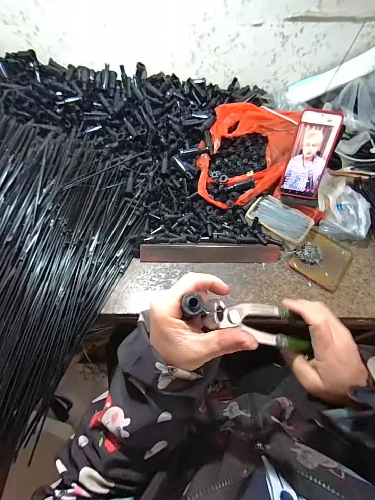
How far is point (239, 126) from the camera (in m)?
0.537
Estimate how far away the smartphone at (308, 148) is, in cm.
49.6
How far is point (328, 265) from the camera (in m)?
0.507
